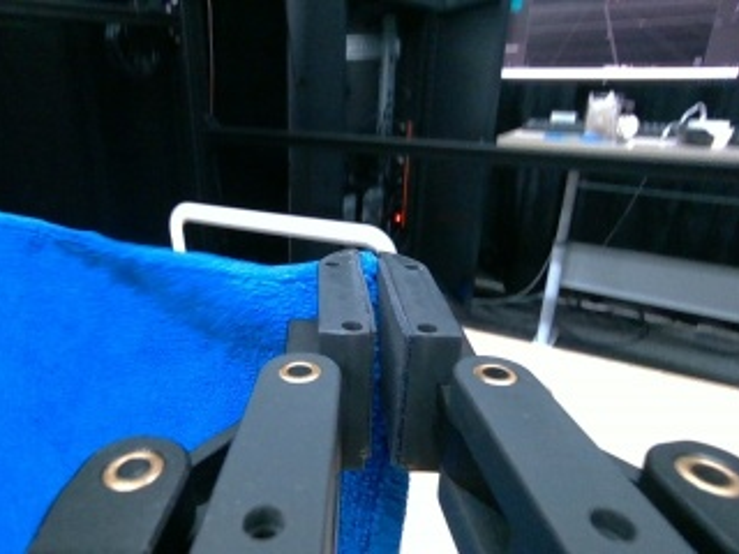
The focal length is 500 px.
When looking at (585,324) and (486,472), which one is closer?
(486,472)

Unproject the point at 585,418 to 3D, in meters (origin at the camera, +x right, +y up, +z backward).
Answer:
(0.178, -0.118, -0.433)

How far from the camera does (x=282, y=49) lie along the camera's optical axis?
1625 mm

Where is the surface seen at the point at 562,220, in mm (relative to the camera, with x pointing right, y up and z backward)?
(585, 173, -1586)

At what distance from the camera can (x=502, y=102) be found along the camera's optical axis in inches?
77.75

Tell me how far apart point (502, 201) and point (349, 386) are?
81.12 inches

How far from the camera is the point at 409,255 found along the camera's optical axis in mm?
2231

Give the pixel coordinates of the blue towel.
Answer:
(91, 370)

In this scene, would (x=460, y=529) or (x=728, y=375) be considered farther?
(x=728, y=375)

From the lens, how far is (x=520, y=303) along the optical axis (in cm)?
208.3

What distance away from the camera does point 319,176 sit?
163.8 centimetres

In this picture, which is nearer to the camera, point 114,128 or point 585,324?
point 114,128

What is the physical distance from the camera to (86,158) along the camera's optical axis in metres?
1.339

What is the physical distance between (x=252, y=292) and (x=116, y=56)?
1478mm

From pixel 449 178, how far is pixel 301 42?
0.697 m

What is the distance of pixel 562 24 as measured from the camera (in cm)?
142.9

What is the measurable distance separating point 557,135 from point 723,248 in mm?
908

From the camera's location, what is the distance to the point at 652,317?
1.973 m
